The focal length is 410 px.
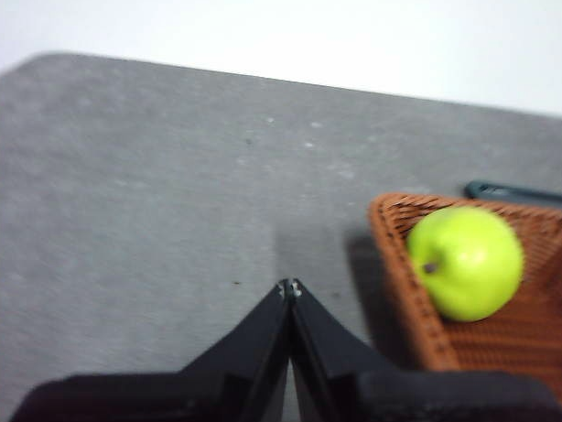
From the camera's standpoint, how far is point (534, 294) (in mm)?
326

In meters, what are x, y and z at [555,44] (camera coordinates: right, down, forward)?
(0.492, -0.300, 0.736)

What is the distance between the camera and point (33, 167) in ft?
1.278

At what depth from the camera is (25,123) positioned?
0.459 metres

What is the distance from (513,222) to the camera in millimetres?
325

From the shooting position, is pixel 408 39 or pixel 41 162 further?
pixel 408 39

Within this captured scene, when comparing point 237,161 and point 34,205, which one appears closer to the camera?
point 34,205

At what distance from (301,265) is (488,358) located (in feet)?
0.464

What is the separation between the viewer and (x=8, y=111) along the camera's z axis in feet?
1.563

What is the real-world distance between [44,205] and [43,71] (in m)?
0.347

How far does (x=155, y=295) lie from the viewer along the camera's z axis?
282mm

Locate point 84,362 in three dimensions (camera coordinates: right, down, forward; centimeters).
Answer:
(-10.9, 8.4, 23.5)

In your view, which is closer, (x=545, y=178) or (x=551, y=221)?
(x=551, y=221)

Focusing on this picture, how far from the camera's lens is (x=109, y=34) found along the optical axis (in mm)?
682

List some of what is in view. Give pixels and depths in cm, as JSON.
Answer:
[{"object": "green apple", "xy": [466, 263], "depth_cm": 24.2}]

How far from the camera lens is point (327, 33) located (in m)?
0.705

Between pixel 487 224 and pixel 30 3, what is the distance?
0.725 metres

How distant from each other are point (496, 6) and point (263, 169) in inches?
21.44
